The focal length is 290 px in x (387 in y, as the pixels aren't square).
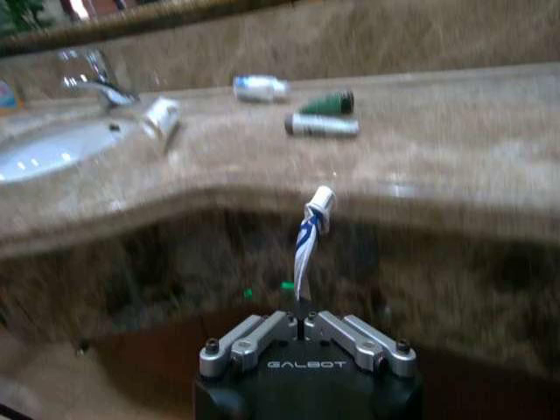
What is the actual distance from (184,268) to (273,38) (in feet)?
1.429

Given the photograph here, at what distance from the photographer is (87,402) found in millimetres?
1124

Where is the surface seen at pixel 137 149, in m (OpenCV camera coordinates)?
(-0.274, -0.094, 0.534)

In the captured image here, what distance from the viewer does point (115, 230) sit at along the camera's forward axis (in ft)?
1.337

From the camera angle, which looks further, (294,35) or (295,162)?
(294,35)

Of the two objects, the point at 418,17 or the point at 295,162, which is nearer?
the point at 295,162

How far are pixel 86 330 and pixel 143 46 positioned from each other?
0.585m

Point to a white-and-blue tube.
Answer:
(311, 234)

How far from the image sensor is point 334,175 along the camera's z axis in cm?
35.8

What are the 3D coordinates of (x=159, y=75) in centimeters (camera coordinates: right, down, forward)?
(-35.1, -29.9, 80.6)

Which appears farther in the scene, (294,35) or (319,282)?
(294,35)

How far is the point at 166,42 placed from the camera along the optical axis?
760 millimetres

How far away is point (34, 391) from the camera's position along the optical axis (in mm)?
1197

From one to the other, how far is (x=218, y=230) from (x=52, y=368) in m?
1.349

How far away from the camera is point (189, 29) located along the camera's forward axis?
28.43 inches

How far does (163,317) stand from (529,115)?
62.5 cm

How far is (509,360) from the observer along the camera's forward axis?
361mm

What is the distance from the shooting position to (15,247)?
40.1 centimetres
